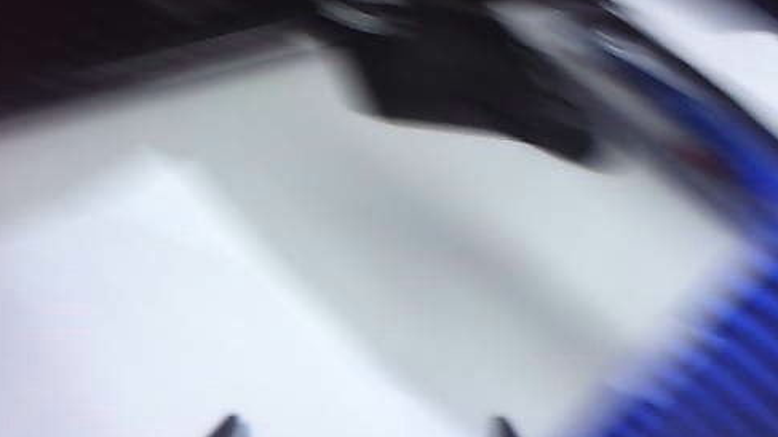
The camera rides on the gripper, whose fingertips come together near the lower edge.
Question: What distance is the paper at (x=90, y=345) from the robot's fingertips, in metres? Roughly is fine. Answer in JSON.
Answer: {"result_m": 0.30}

